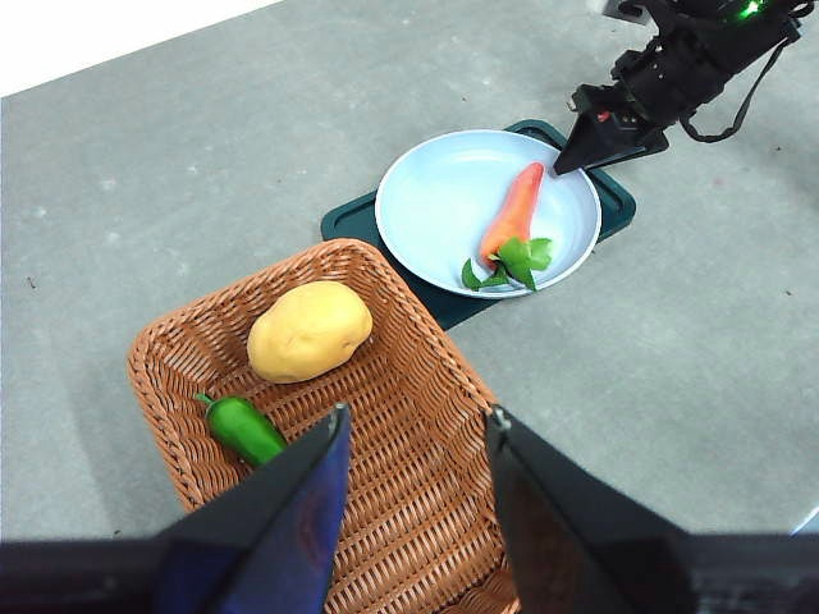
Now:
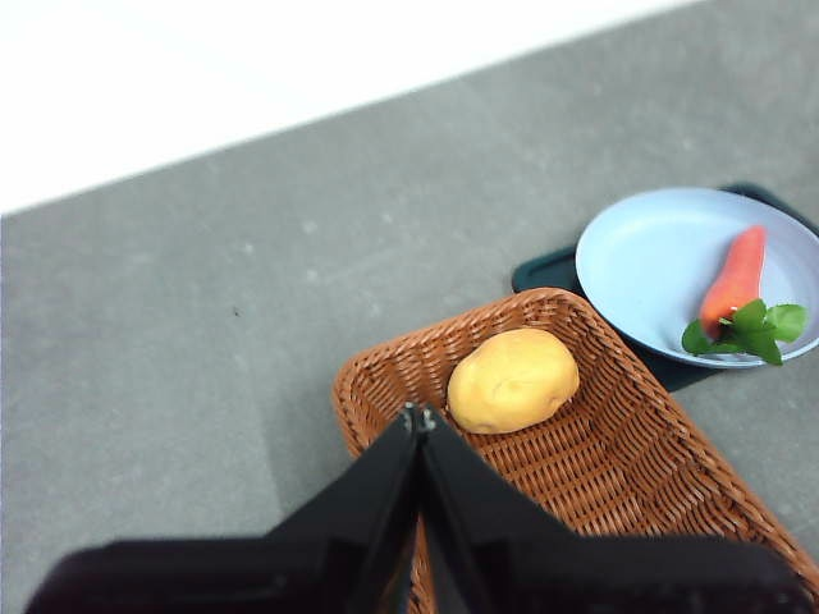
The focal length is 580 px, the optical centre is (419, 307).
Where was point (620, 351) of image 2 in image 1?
[403, 295]
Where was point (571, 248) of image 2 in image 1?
[375, 193]
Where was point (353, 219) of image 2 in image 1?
[157, 172]
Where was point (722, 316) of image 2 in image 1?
[492, 252]
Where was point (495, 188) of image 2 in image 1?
[305, 133]
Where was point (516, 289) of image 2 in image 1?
[325, 237]
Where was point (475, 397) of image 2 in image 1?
[270, 352]
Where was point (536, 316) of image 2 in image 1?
[333, 266]
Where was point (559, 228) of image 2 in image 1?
[367, 172]
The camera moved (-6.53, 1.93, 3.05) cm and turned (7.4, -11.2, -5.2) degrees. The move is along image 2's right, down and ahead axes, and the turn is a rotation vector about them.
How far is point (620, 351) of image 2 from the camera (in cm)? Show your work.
Same point in image 1: (403, 295)
Lens distortion: small
Without the rotation = (403, 295) rotated by (-7.4, 11.2, 5.2) degrees = (515, 374)
Disparity in x = 515 - 620 = -105 px
Pixels from centre = 515 - 419 = 96 px
Depth = (focal length * move right - pixels from centre * move ahead) / disparity = (580 * (-6.53) - 96 * 3.05) / (-105) = (-3787.4 - 292.8) / (-105) = -4080.2 / (-105) = 38.9 cm
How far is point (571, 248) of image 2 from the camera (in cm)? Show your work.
Same point in image 1: (375, 193)
Lens distortion: small
Without the rotation = (375, 193) rotated by (-7.4, 11.2, 5.2) degrees = (496, 271)
Disparity in x = 496 - 571 = -75 px
Pixels from centre = 496 - 419 = 77 px
Depth = (focal length * move right - pixels from centre * move ahead) / disparity = (580 * (-6.53) - 77 * 3.05) / (-75) = (-3787.4 - 234.85) / (-75) = -4022.25 / (-75) = 53.6 cm
